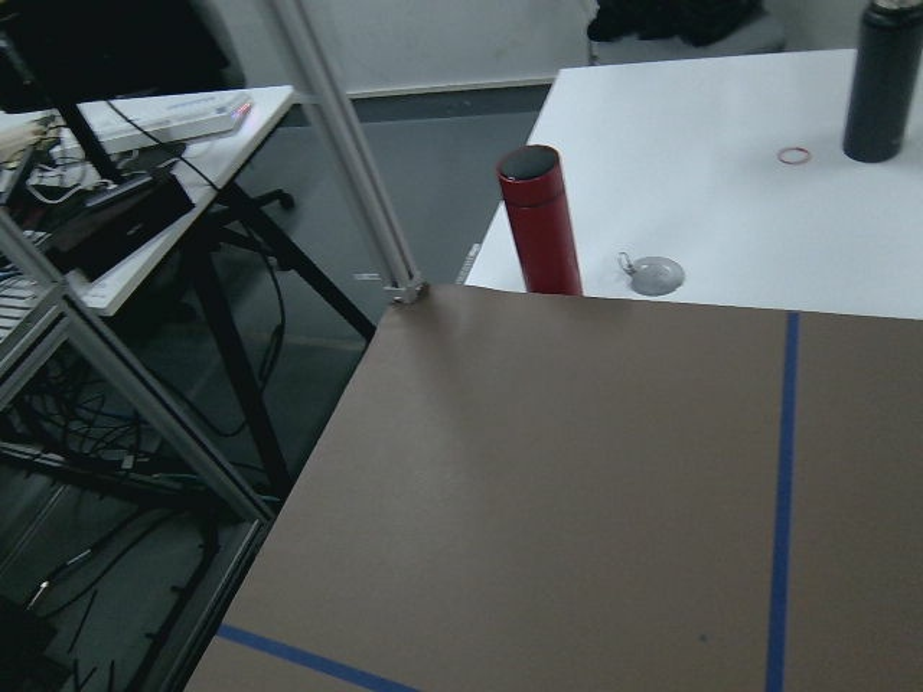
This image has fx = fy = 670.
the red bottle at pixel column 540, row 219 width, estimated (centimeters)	6
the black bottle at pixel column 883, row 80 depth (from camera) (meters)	0.72
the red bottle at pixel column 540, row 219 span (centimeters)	16
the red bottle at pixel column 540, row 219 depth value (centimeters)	65
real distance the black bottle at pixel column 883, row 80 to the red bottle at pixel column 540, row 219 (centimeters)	42
